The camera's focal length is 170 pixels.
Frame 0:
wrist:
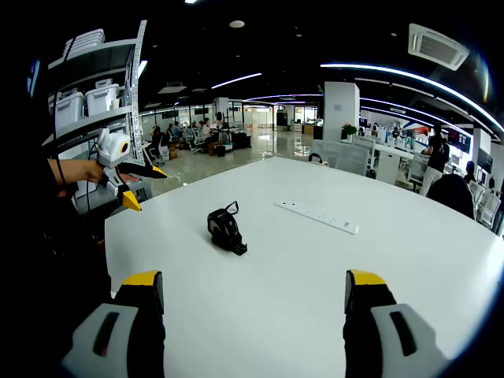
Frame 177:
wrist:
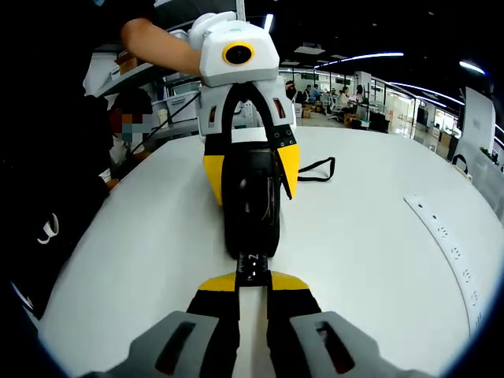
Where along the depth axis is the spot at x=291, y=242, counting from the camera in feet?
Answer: 0.5 feet
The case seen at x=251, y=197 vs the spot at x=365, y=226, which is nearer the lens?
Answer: The case seen at x=251, y=197
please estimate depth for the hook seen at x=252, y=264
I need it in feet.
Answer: 0.4 feet
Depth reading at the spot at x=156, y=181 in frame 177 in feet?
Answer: 0.9 feet
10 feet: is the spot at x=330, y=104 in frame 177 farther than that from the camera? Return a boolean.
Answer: True
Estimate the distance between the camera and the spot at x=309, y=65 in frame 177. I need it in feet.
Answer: 14.5 feet
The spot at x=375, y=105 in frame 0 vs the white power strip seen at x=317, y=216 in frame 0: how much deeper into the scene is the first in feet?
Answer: 12.4 feet
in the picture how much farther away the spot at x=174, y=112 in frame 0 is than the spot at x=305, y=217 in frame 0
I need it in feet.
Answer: 15.8 feet
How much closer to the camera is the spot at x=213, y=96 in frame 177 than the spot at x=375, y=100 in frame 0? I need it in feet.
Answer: 13.2 feet
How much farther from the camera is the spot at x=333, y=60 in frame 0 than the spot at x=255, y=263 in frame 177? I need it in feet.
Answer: 8.7 feet
